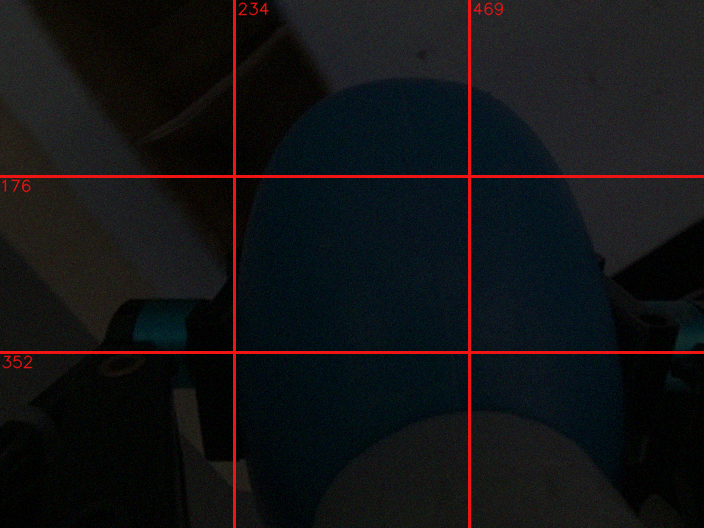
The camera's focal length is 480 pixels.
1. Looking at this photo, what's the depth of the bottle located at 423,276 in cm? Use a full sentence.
The camera's distance to the bottle located at 423,276 comes out to 6.8 cm.
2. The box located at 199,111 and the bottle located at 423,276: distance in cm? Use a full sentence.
The direct distance between the box located at 199,111 and the bottle located at 423,276 works out to 20.7 cm.
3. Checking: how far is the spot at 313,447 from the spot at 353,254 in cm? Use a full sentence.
In the real scene, the spot at 313,447 and the spot at 353,254 are separated by 2.7 cm, point to point.
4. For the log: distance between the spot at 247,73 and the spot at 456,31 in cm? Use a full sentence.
The 3D distance between the spot at 247,73 and the spot at 456,31 comes to 21.7 cm.
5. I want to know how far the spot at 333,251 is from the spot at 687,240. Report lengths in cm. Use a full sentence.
A straight line from the spot at 333,251 to the spot at 687,240 would be 61.9 cm long.
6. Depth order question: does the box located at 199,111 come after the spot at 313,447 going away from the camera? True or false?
true
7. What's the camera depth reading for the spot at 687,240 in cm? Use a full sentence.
The spot at 687,240 sits 54.6 cm from the camera.
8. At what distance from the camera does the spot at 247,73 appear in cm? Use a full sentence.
The spot at 247,73 is at a depth of 24.0 cm.
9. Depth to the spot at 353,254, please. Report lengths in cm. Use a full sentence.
From the viewpoint of this photo, the spot at 353,254 is 7.1 cm away.
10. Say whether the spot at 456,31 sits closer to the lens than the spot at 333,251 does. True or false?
false
